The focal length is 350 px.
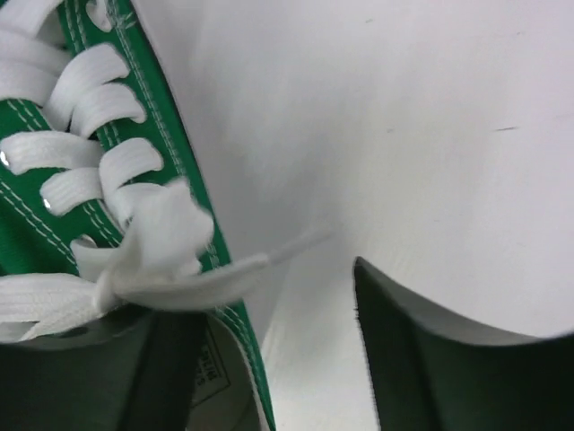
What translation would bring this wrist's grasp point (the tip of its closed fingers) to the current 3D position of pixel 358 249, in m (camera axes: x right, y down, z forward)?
(0.041, -0.003, 0.040)

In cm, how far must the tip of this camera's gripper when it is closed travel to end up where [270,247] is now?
3.7

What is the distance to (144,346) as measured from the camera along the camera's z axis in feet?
0.261

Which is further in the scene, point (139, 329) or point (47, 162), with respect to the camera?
point (47, 162)

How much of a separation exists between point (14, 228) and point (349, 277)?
149 mm

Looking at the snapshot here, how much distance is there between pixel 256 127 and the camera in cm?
17.5

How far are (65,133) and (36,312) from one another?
0.062 metres

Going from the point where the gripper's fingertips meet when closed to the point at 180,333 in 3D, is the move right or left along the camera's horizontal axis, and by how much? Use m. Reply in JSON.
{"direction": "left", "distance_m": 0.030}

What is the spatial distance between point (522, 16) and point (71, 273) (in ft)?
0.773

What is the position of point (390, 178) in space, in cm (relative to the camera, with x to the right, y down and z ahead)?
(5.5, -2.0, 18.4)

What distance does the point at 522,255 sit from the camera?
197 millimetres

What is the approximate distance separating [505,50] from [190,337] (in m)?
0.200

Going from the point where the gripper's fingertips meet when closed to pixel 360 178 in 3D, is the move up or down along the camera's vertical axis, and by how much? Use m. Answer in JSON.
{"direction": "up", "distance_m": 0.041}

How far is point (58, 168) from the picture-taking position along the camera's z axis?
12.1cm

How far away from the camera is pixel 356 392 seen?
0.668 feet

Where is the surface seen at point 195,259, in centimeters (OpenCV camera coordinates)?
(-3.1, 1.5, 12.3)

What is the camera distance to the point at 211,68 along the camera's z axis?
0.169 m

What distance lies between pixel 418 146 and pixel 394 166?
0.016m

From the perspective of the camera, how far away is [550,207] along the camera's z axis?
193 mm

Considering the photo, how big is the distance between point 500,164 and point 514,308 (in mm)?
84

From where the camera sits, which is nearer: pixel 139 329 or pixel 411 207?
pixel 139 329

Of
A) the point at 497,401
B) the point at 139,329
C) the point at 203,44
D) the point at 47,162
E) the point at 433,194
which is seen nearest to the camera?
the point at 497,401

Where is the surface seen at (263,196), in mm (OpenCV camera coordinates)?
(-11, -10, 181)

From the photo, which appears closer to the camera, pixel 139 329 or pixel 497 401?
pixel 497 401

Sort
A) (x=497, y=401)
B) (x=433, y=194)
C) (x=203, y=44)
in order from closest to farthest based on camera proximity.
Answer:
(x=497, y=401) → (x=203, y=44) → (x=433, y=194)

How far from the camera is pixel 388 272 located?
0.632 ft

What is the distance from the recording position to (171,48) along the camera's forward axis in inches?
6.54
